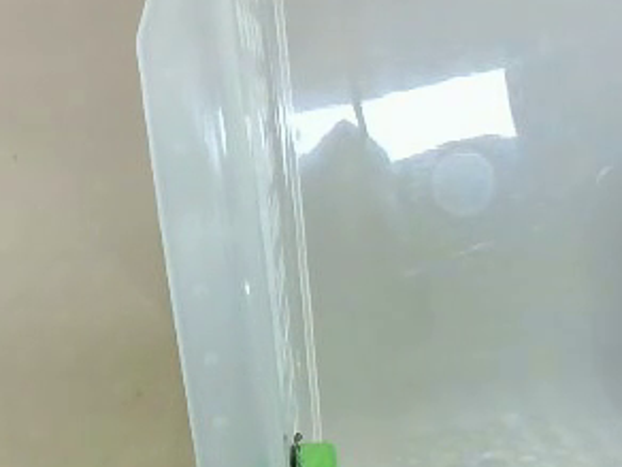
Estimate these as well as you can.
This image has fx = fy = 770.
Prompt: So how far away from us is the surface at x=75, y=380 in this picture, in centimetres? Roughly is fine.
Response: Approximately 22 cm.

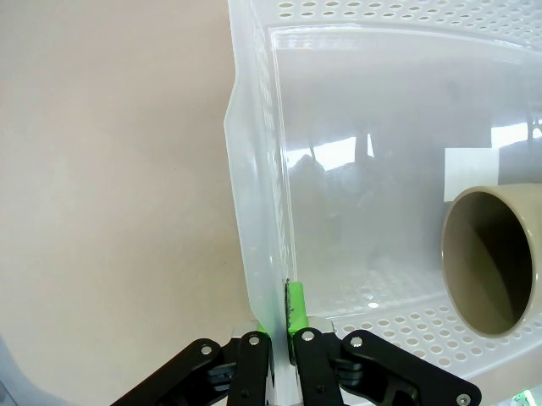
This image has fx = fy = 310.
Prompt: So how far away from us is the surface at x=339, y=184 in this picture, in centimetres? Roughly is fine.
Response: Approximately 19 cm.

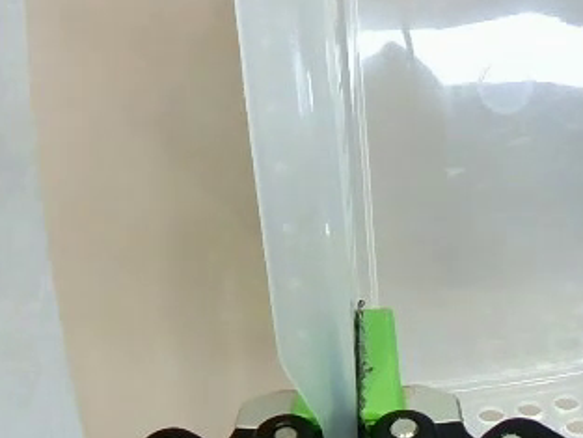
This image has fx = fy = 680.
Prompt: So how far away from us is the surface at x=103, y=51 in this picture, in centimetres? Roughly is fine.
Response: Approximately 21 cm.

